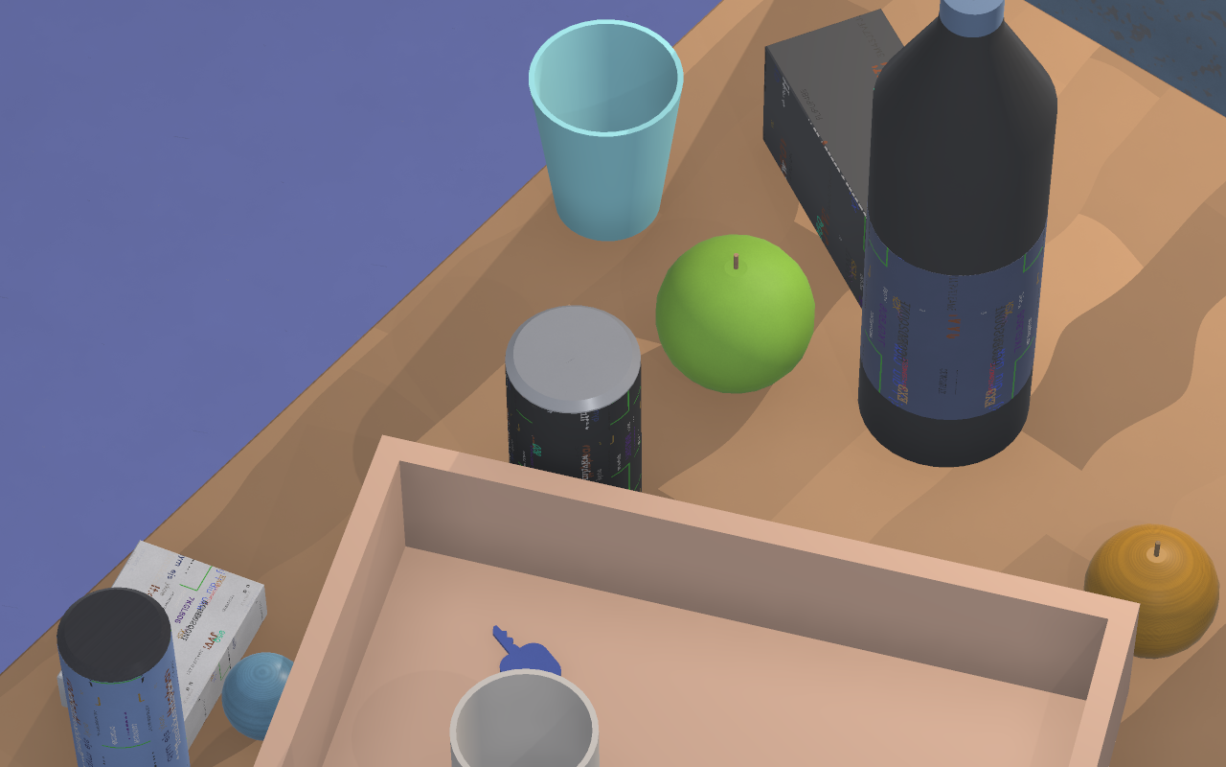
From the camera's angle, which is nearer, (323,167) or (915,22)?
(915,22)

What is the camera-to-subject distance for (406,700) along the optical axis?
2.43m

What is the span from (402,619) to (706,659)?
15.2 cm

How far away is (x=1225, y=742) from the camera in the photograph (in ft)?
7.93

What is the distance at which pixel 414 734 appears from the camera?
2.42 metres

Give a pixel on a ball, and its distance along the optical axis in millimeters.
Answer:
[255, 692], 2392 millimeters

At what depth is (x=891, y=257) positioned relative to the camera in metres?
2.41

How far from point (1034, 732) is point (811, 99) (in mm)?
366

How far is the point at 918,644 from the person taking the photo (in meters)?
2.43

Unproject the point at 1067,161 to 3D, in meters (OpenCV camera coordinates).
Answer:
(0.242, -0.118, 2.643)

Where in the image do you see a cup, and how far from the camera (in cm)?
[606, 124], 262.3 cm

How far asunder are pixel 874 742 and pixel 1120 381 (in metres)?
0.26

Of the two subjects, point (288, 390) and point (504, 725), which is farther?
point (288, 390)

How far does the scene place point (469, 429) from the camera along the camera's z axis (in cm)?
253.7

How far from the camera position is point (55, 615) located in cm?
361.6

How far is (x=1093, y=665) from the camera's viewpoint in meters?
2.40

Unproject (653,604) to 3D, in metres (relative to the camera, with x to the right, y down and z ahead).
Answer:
(0.020, 0.110, 2.466)

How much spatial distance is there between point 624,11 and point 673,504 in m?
1.60

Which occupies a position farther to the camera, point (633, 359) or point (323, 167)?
point (323, 167)
